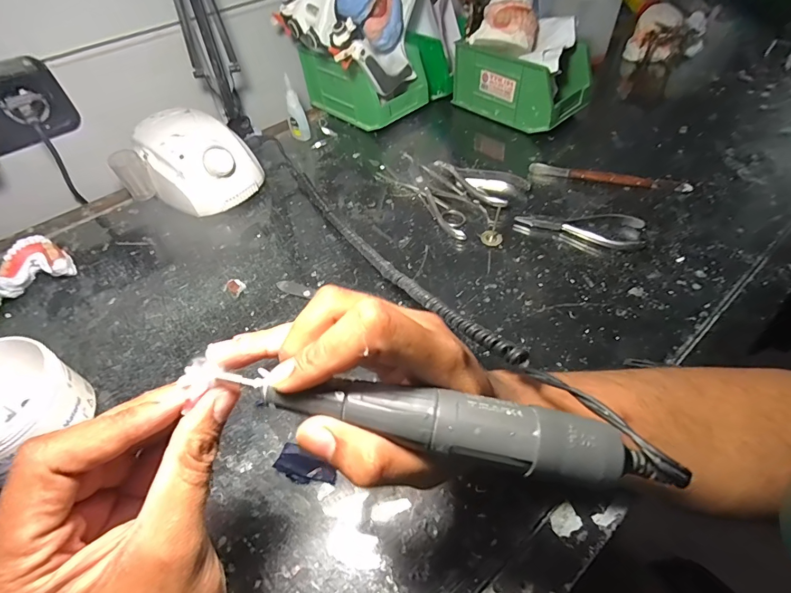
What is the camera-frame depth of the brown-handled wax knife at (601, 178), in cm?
47.0
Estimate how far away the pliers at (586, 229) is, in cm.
42.7
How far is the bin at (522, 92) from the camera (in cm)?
56.9
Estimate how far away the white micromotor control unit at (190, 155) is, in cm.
48.4
